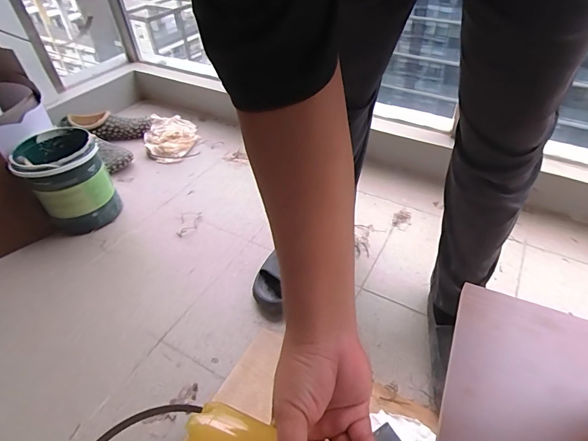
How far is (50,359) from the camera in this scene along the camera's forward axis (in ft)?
2.490

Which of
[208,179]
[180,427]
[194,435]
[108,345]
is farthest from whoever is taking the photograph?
[208,179]

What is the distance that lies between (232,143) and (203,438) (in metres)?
0.967

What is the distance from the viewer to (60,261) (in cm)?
91.5

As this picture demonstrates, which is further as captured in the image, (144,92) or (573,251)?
(144,92)

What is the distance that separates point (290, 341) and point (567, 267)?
0.790m

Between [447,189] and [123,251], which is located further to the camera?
[123,251]

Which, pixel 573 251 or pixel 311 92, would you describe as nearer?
pixel 311 92

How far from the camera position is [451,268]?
64.9 cm

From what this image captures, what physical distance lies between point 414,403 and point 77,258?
2.626 ft

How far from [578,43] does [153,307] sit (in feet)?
2.751

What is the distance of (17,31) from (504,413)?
52.69 inches

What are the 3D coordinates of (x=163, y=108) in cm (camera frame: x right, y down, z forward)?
(-45.7, -39.9, 132.6)

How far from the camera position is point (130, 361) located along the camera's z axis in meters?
0.742

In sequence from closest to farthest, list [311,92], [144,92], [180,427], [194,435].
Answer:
[311,92] < [194,435] < [180,427] < [144,92]

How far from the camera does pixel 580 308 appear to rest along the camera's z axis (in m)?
0.744

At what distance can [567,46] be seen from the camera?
0.383 metres

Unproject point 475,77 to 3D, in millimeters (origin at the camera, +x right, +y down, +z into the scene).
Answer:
(237, -187, 465)

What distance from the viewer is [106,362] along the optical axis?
2.432 feet

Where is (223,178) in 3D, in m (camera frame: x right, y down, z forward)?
(-0.202, -0.125, 1.093)

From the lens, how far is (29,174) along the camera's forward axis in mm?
834

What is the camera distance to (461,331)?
1.227ft

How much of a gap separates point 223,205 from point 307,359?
2.452 feet
